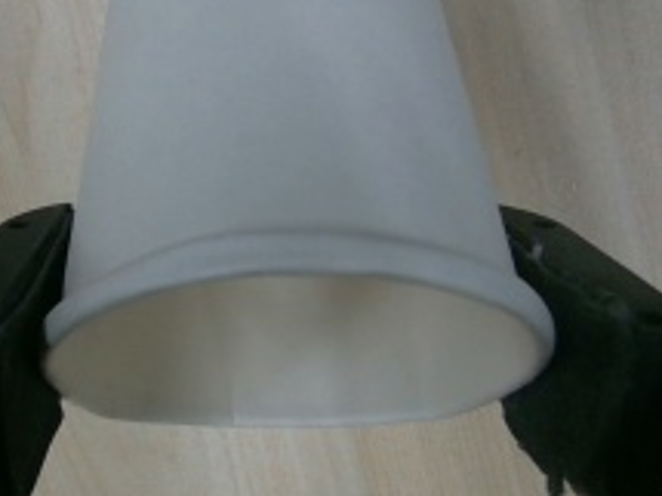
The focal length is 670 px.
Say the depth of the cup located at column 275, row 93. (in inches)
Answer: 2.5 in
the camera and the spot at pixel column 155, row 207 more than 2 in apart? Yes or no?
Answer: yes
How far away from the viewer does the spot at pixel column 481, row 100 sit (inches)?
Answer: 6.7 in
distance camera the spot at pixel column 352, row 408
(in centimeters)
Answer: 9.9 cm
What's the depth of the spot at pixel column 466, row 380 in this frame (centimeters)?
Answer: 8.9 cm
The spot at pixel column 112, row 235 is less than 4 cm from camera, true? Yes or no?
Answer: no
